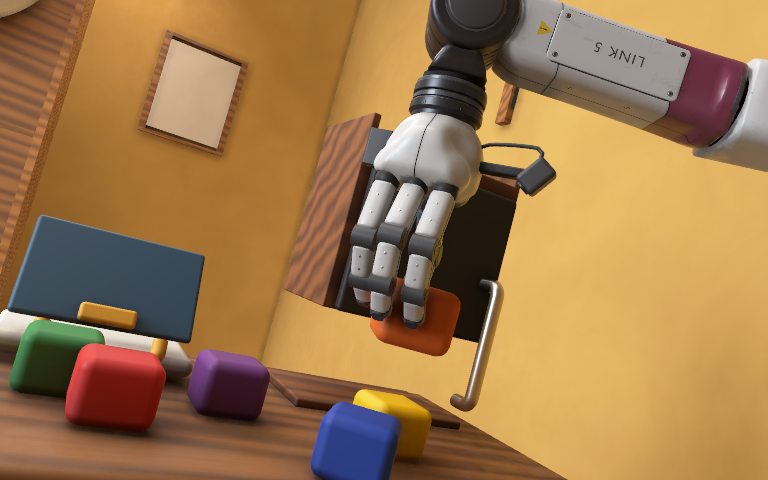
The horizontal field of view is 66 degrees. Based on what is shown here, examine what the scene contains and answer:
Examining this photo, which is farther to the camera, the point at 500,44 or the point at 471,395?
the point at 471,395

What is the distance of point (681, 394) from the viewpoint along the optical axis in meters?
1.183

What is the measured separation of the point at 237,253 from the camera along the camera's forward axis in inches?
131.97

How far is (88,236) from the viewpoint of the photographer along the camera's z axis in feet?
1.879

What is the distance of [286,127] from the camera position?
3441mm

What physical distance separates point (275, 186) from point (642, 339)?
250.8 cm

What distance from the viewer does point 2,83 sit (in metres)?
2.200

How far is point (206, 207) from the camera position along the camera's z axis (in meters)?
3.260

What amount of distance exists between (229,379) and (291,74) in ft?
10.332

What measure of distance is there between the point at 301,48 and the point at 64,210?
5.146 ft

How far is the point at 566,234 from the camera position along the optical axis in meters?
1.578

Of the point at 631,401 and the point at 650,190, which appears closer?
the point at 631,401

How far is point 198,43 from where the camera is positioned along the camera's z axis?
10.410ft

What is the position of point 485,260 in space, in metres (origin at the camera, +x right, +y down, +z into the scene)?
(0.122, 0.025, 0.707)

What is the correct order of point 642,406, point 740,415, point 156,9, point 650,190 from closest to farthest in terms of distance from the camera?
point 740,415, point 642,406, point 650,190, point 156,9

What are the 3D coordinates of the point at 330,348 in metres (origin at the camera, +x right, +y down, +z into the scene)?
(-0.243, 0.494, 2.675)

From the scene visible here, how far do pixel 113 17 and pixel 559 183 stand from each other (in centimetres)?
250.4

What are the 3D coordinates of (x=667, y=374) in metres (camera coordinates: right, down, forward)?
(0.589, 0.279, 1.221)

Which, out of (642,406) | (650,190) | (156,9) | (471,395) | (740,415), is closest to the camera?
(471,395)

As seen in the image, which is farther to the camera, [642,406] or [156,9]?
[156,9]

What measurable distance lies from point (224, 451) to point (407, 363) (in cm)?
168.6

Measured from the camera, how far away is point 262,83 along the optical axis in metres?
3.363

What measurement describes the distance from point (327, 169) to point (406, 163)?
0.310m
